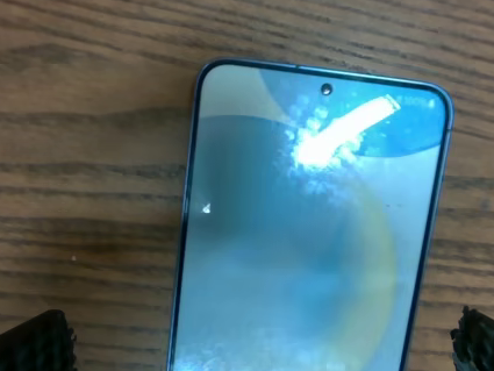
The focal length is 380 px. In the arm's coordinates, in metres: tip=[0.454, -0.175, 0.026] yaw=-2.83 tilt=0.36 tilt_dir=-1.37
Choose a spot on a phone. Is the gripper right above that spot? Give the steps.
Phone: at (320, 141)
Where the gripper would land: (247, 303)
Offset right in the picture: about 0.020 m
Offset up in the picture: about 0.049 m
Picture right, in the arm's axes = (cos(yaw), sin(yaw)) = (cos(-2.83), sin(-2.83)) = (-0.952, -0.307)
Picture up, in the arm's axes = (-sin(yaw), cos(yaw)) = (0.307, -0.952)
Move = offset right * picture right + offset up * picture up = 0.020 * (-0.952, -0.307) + 0.049 * (0.307, -0.952) = (-0.004, -0.053) m
Goal = tip + move = (0.454, -0.175) + (-0.004, -0.053) = (0.450, -0.228) m
Length of the move = sqrt((-0.004)^2 + (-0.053)^2) = 0.053 m
Lined up (within 0.02 m)? 0.053 >= 0.02, so no
